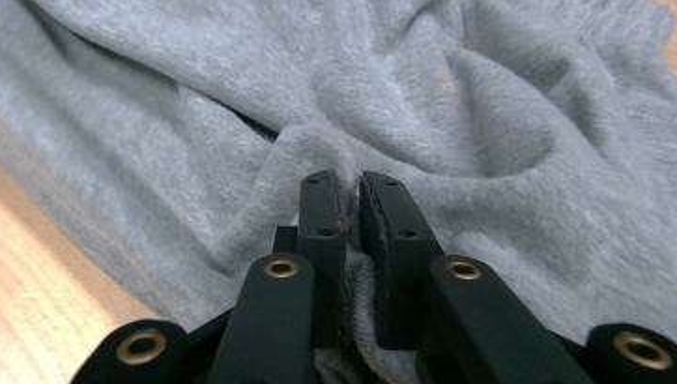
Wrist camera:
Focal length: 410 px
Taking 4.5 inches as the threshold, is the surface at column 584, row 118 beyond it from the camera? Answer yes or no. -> yes
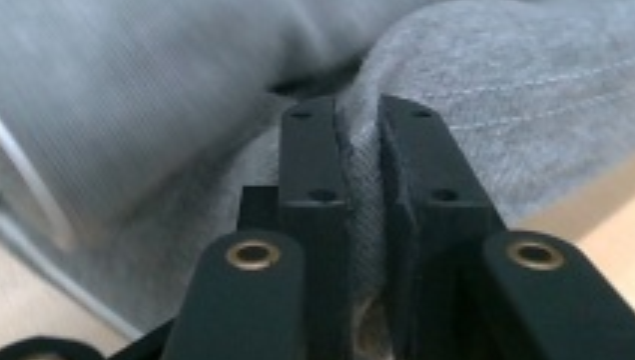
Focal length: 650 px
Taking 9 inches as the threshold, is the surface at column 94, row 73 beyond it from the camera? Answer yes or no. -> no
